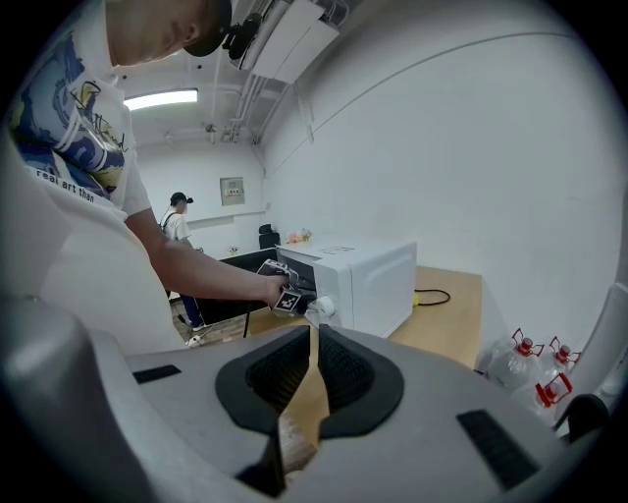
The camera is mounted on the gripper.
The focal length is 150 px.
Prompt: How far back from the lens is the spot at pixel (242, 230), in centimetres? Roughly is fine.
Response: 286 cm

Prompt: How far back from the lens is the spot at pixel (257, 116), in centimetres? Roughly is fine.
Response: 198 cm

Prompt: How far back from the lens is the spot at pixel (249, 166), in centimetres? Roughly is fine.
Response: 274 cm

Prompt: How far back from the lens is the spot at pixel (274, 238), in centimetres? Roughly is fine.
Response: 282 cm

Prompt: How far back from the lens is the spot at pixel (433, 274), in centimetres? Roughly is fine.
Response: 70 cm

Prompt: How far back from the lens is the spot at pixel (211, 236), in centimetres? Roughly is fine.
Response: 252 cm

